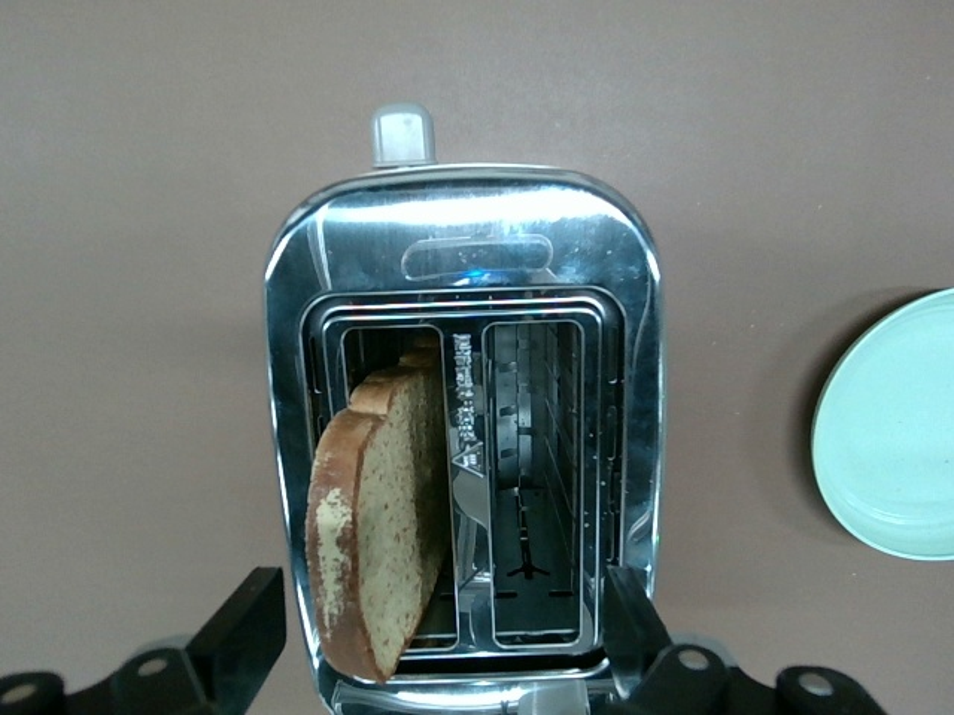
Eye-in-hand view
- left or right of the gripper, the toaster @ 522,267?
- Right
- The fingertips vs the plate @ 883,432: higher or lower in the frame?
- Lower
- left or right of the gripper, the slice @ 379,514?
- Left
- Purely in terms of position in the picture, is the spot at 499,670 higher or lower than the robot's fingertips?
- Lower
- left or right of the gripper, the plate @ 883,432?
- Right
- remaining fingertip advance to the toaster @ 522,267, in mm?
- 48 mm
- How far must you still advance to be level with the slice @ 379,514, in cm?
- 3.7 cm
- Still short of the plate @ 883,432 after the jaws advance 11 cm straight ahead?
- Yes
